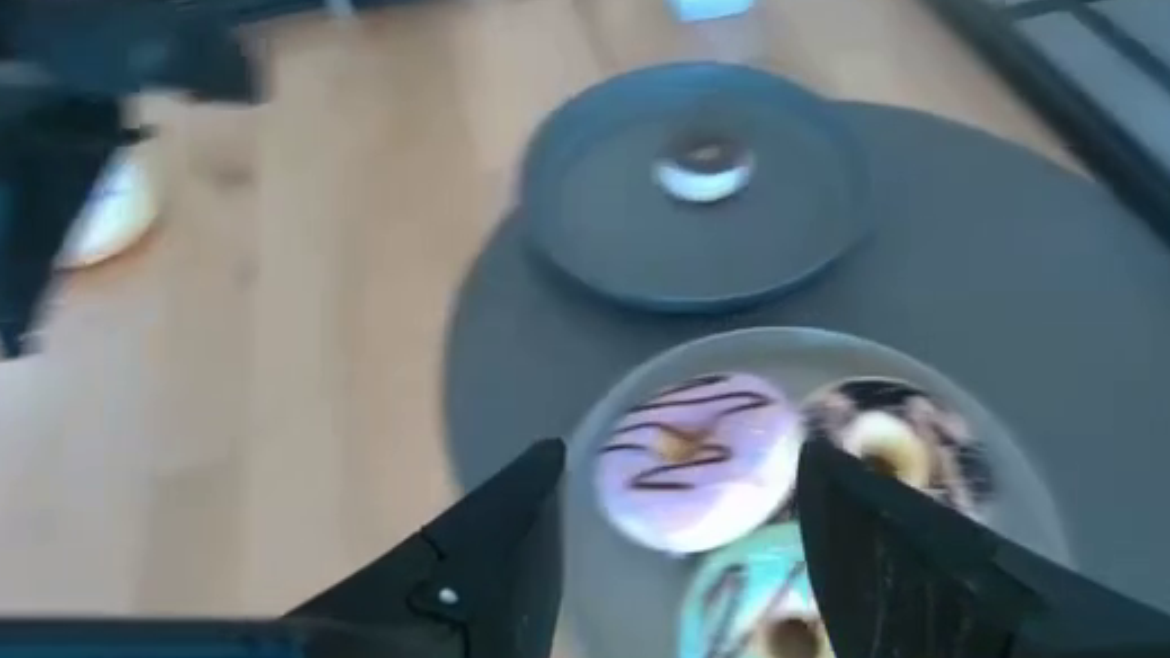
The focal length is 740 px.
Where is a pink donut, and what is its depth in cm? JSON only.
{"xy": [697, 463], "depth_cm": 26.9}
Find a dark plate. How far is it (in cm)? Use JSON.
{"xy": [589, 217], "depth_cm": 41.9}
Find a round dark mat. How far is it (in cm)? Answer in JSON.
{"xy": [1117, 395], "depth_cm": 33.0}
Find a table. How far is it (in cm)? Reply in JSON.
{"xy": [228, 442], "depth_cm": 36.0}
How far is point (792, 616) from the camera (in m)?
0.259
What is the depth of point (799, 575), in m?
0.257
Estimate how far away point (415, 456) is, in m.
0.346
